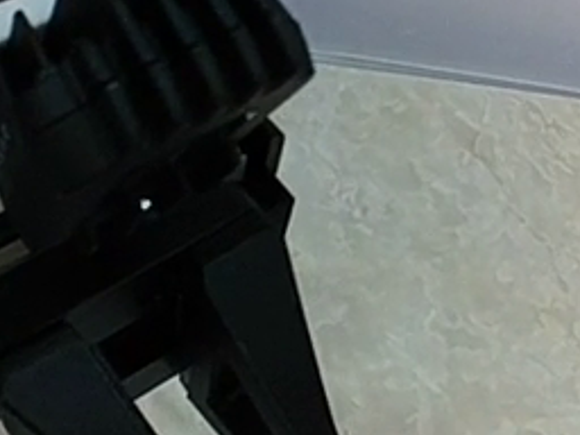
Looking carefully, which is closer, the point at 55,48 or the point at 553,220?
the point at 55,48

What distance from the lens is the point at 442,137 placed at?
610 mm

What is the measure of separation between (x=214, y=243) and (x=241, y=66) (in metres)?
0.073

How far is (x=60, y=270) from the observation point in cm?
14.2

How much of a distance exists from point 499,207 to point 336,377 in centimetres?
20.5

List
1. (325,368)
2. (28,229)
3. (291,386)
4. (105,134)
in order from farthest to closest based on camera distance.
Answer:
(325,368) → (291,386) → (28,229) → (105,134)

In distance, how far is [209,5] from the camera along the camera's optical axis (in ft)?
0.264

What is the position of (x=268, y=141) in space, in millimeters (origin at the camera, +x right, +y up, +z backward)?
(-5, 17, -172)

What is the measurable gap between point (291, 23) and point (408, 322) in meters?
0.436

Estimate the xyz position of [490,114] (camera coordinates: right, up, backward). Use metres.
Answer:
(0.171, 0.087, -0.640)

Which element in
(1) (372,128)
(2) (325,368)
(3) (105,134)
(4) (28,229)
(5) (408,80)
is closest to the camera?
(3) (105,134)

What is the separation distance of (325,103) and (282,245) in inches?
17.70

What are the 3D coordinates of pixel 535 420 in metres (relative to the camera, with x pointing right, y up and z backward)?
(0.162, -0.138, -0.488)

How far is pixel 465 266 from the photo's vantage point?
1.785 ft

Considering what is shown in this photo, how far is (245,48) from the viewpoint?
81 mm

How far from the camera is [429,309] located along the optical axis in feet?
1.694

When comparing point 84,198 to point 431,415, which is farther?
point 431,415

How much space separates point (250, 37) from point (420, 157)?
20.32 inches

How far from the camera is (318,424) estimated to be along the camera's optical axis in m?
0.147

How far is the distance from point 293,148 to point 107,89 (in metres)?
0.486

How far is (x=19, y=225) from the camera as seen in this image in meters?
0.106

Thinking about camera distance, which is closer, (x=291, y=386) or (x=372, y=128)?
(x=291, y=386)

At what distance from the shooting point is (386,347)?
49.0 cm
